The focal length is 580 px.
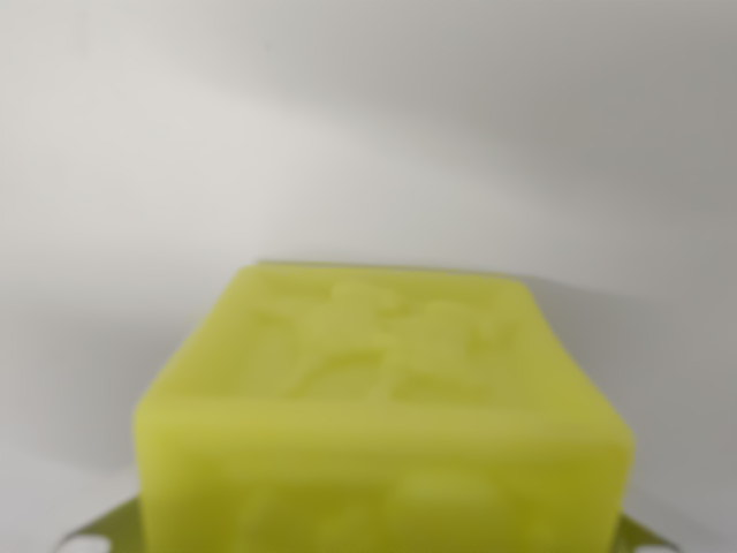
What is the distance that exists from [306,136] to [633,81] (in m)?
0.059

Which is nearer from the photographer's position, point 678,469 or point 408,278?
point 408,278

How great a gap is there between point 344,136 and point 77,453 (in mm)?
90

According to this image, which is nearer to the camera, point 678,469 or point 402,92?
point 402,92

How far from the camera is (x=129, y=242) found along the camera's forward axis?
11.4 cm

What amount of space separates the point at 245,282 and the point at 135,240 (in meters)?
0.030

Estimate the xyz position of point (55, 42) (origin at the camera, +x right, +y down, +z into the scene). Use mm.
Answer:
(-57, -42, 103)

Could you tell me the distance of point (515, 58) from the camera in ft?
0.338

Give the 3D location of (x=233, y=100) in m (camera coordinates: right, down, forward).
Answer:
(-0.026, -0.032, 0.106)

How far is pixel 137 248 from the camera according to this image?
11.4 centimetres

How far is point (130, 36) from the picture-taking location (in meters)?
0.103

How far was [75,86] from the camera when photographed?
10.5 cm

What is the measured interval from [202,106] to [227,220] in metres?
0.021

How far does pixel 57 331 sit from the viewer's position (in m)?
0.120

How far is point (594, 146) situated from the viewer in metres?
0.107

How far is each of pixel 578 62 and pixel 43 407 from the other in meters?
0.127

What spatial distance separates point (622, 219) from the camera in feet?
0.365

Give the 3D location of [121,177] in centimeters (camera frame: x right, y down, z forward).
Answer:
(-4.8, -1.9, 11.0)

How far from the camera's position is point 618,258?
11.4cm

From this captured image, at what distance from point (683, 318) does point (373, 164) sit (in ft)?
0.226
